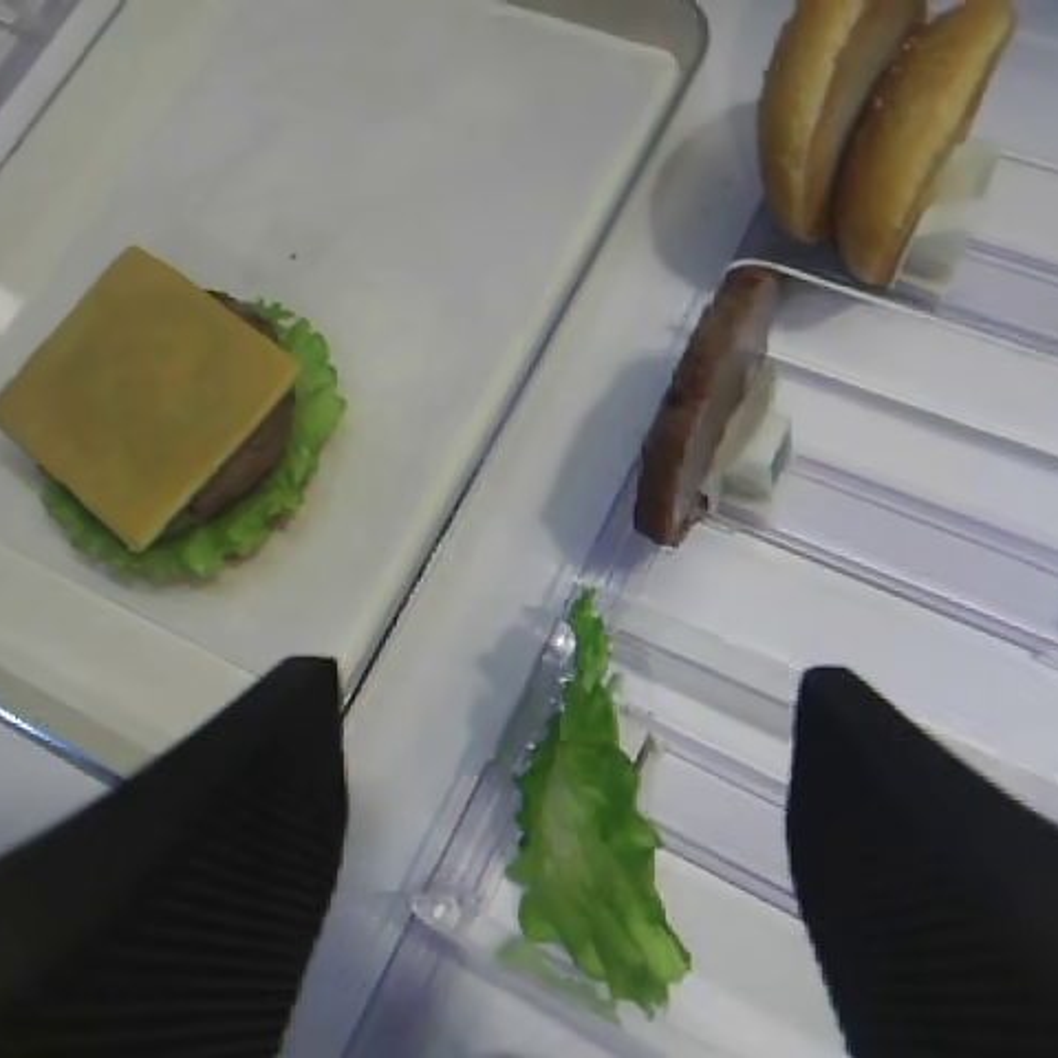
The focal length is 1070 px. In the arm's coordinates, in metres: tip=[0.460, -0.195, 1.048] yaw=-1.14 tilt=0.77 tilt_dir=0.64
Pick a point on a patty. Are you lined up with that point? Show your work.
Patty: pixel (261, 452)
Spot straight below the gripper: (721, 844)
Error right in the picture ≈ -0.152 m
Error up in the picture ≈ 0.128 m
Picture right, in the arm's axes = (cos(yaw), sin(yaw)) = (cos(-1.14), sin(-1.14)) = (0.418, -0.909)
Picture up, in the arm's axes = (-sin(yaw), cos(yaw)) = (0.909, 0.418)
Move = error right × picture right + error up × picture up = -0.152 × (0.418, -0.909) + 0.128 × (0.909, 0.418) = (0.053, 0.192) m
Target = tip + move = (0.460, -0.195) + (0.053, 0.192) = (0.513, -0.003) m
Distance to move = √(0.053² + 0.192²) = 0.199 m
Lined up (within 0.02 m)? 0.199 ≥ 0.02, so no
